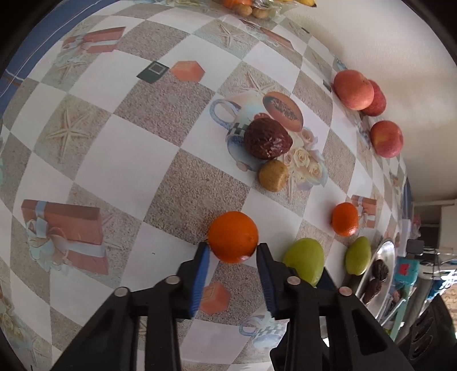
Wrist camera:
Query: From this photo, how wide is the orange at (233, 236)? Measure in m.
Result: roughly 0.035 metres
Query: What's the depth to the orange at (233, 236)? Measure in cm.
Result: roughly 11.3 centimetres
